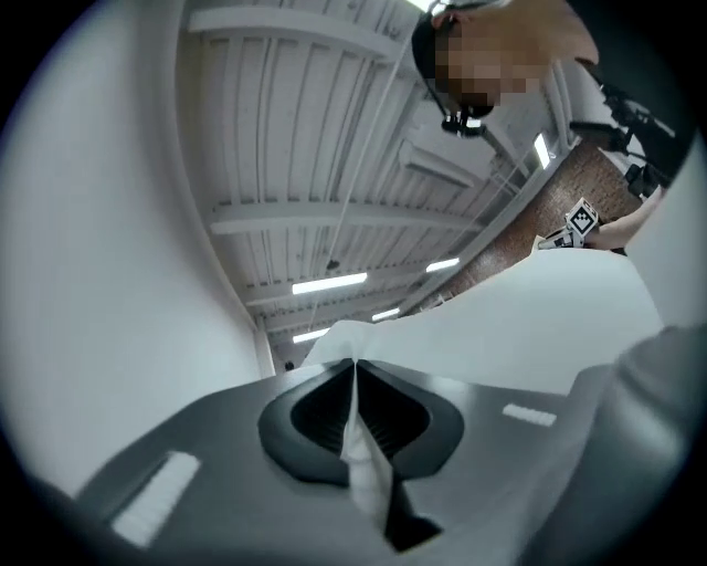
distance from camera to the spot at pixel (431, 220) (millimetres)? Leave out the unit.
2569

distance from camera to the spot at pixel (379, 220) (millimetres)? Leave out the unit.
2140

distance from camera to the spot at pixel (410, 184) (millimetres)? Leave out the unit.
2139

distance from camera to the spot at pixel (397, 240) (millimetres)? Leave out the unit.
3281

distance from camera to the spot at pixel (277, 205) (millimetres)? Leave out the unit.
1647

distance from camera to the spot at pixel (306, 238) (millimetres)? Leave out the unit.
2368

